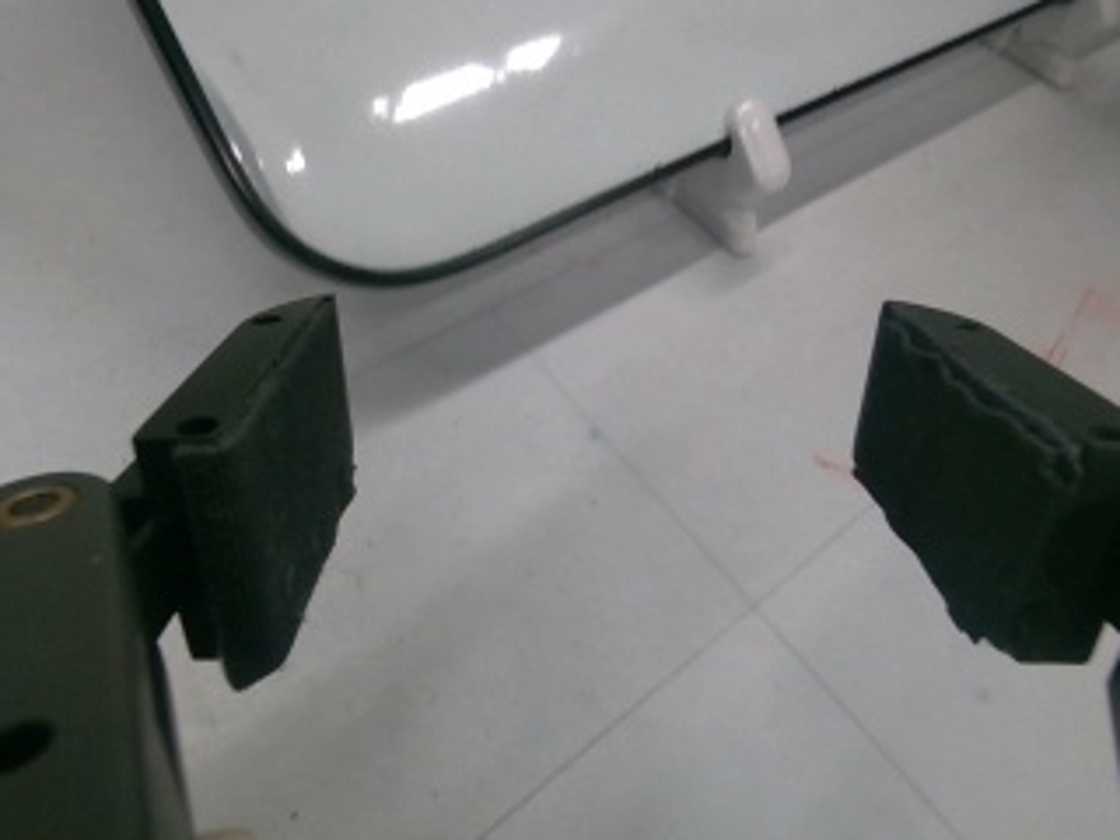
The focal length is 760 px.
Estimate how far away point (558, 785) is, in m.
0.131
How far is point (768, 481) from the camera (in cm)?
17.1
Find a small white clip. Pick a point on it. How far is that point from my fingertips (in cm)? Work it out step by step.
Where the fingertips would meet: pixel (593, 387), depth ≈ 10.8 cm
Small white clip: pixel (722, 190), depth ≈ 19.8 cm
Forward = object depth - fingertip depth = 19.8 - 10.8 = 9.0 cm
Right of the fingertips ≈ 3.8 cm
Down from the fingertips ≈ -5.5 cm
Straight-line distance = √(forward² + right² + down²) = √(9.0² + 3.8² + (-5.5)²) = 11.2 cm
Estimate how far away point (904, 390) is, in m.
0.098
